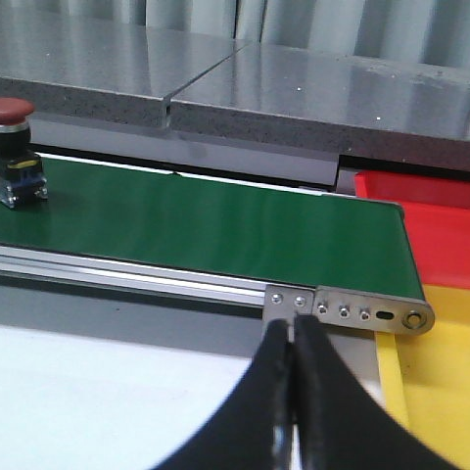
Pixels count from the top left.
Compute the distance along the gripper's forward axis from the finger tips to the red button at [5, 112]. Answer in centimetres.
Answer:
24.6 cm forward.
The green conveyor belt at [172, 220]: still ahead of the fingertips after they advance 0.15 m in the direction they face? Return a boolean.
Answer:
True
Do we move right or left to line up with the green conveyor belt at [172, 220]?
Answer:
Confirmed: left.
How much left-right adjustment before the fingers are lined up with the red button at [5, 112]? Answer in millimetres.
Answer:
Approximately 203 mm left.
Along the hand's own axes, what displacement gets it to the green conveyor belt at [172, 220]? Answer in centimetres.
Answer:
It's 9.6 cm left, 6.0 cm down and 25.9 cm forward in the gripper's frame.
